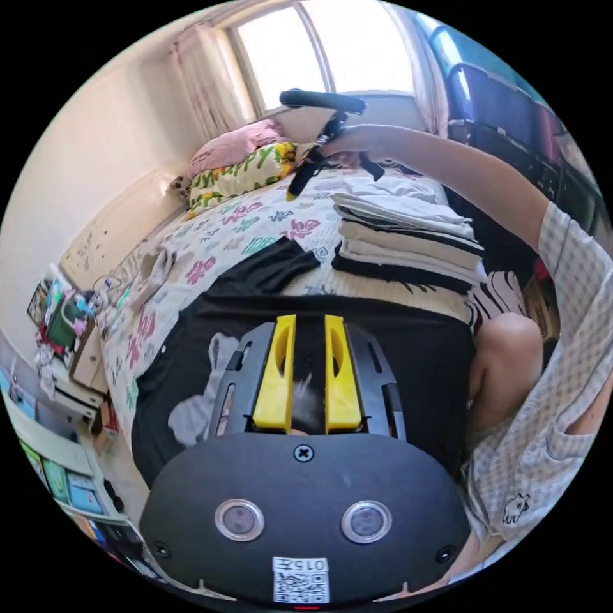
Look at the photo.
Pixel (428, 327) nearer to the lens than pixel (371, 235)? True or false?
true

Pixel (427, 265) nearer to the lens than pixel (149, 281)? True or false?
true

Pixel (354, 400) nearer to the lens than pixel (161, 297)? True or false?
true

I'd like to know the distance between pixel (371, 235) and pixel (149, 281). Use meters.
0.753

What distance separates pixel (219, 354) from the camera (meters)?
0.311

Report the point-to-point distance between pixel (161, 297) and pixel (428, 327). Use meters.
0.772

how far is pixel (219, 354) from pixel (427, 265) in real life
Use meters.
0.435

